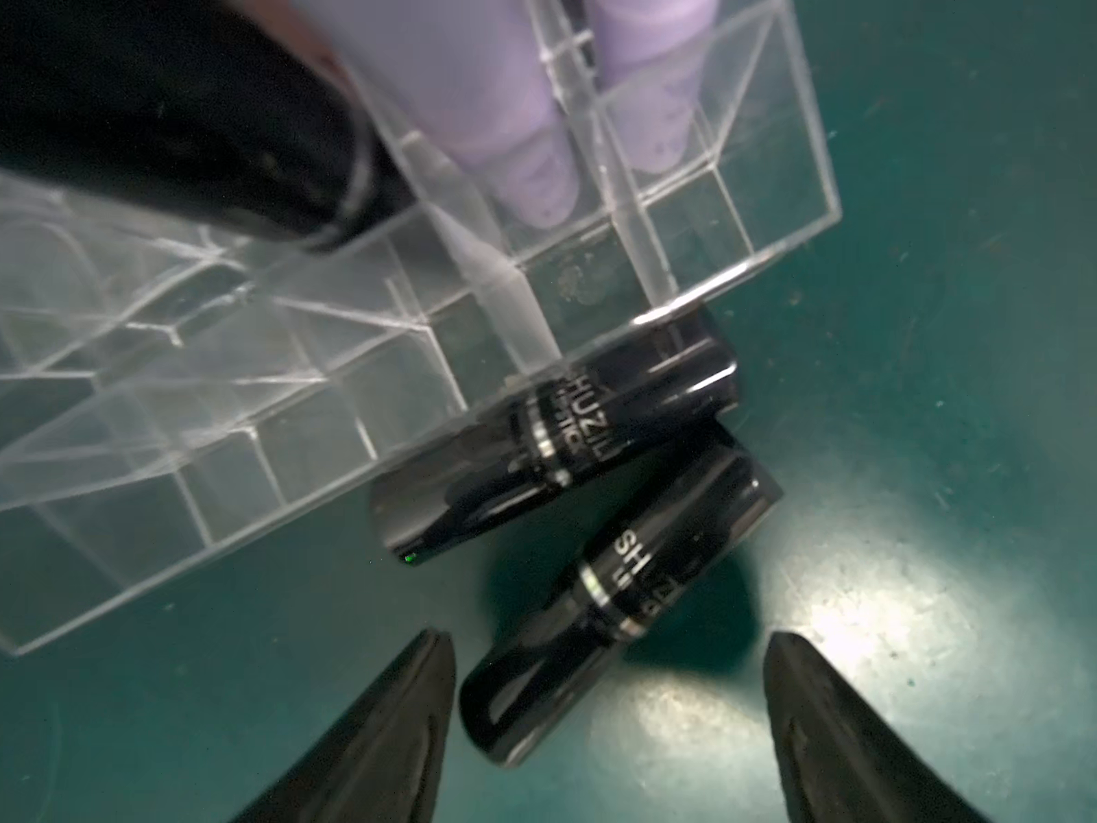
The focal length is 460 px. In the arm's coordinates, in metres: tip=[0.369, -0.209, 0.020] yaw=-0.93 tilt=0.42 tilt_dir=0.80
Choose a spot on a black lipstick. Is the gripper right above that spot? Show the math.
Black lipstick: at (696, 509)
Spot straight below the gripper: (610, 659)
Gap right in the picture: about 0.017 m
Gap up in the picture: about 0.031 m
Picture right, in the arm's axes = (cos(yaw), sin(yaw)) = (cos(-0.93), sin(-0.93)) = (0.598, -0.802)
Picture up, in the arm's axes = (-sin(yaw), cos(yaw)) = (0.802, 0.598)
Move = gap right * picture right + gap up * picture up = 0.017 * (0.598, -0.802) + 0.031 * (0.802, 0.598) = (0.035, 0.005) m
Goal = tip + move = (0.369, -0.209) + (0.035, 0.005) = (0.404, -0.204) m
Length of the move = sqrt(0.035^2 + 0.005^2) = 0.035 m
Lined up (within 0.02 m)? 0.035 >= 0.02, so no
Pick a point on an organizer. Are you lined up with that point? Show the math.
Organizer: at (312, 375)
Spot straight below the gripper: (610, 659)
Gap right in the picture: about -0.068 m
Gap up in the picture: about 0.054 m
Picture right, in the arm's axes = (cos(yaw), sin(yaw)) = (cos(-0.93), sin(-0.93)) = (0.598, -0.802)
Picture up, in the arm's axes = (-sin(yaw), cos(yaw)) = (0.802, 0.598)
Move = gap right * picture right + gap up * picture up = -0.068 * (0.598, -0.802) + 0.054 * (0.802, 0.598) = (0.003, 0.087) m
Goal = tip + move = (0.369, -0.209) + (0.003, 0.087) = (0.372, -0.122) m
Length of the move = sqrt(0.003^2 + 0.087^2) = 0.087 m
Lined up (within 0.02 m)? 0.087 >= 0.02, so no
